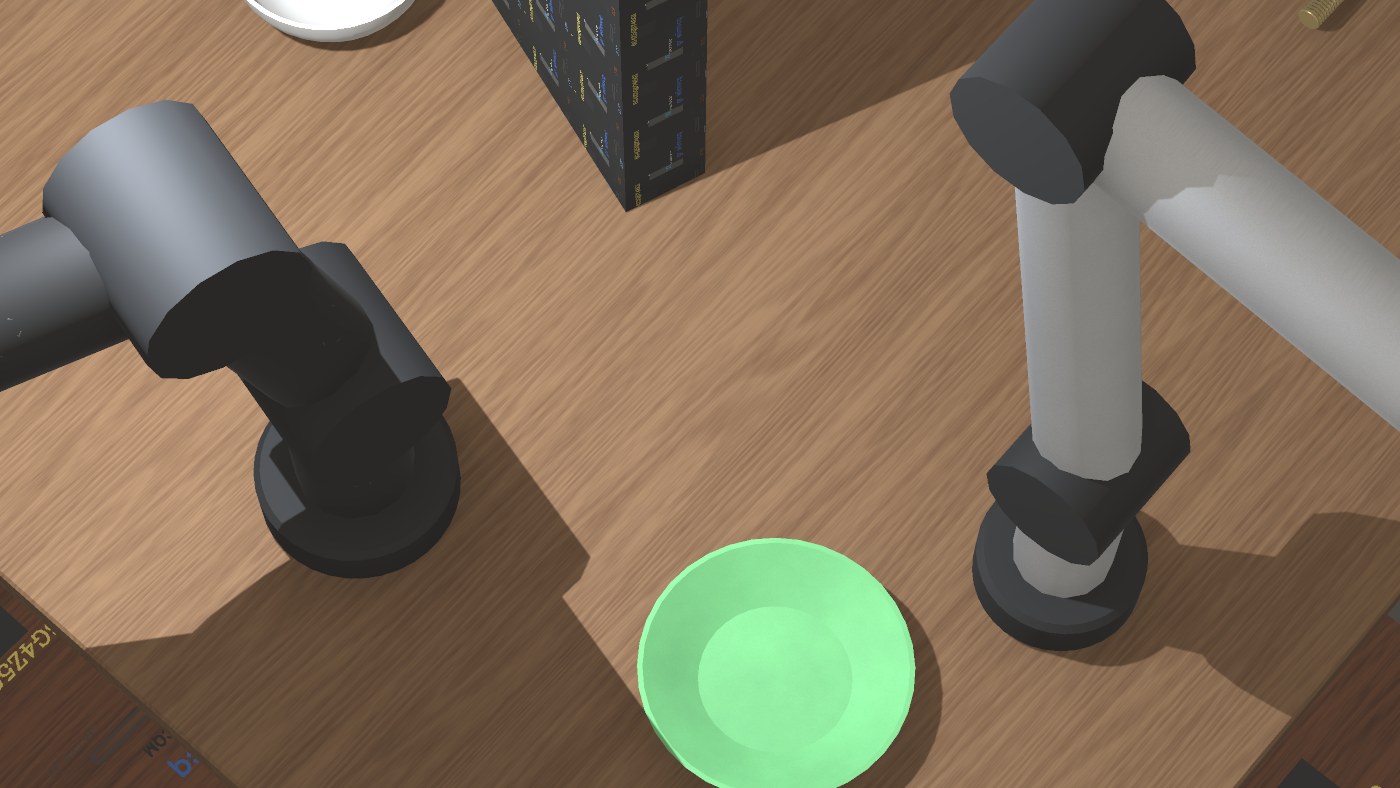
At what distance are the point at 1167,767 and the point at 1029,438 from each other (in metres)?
0.234

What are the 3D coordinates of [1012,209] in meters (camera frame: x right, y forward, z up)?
(0.189, 1.889, 0.111)

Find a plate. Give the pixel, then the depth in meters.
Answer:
(776, 666), 1.760 meters

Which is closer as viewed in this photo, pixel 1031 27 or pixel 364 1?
pixel 1031 27

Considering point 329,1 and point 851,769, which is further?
point 329,1

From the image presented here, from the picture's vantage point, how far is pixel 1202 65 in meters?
1.932

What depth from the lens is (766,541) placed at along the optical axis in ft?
5.809

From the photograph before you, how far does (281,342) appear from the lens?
152.7 centimetres

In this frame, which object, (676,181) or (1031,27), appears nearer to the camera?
(1031,27)

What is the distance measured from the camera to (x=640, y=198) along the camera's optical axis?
1.880 m

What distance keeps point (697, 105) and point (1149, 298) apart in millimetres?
294

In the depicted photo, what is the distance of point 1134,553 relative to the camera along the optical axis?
1757mm

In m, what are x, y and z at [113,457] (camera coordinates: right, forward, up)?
(-0.340, 1.816, -0.037)

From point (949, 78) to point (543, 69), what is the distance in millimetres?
250

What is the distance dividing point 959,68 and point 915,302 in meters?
0.165

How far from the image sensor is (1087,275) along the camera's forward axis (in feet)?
4.742

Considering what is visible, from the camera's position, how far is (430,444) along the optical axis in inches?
70.17

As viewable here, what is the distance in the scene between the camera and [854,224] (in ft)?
6.180
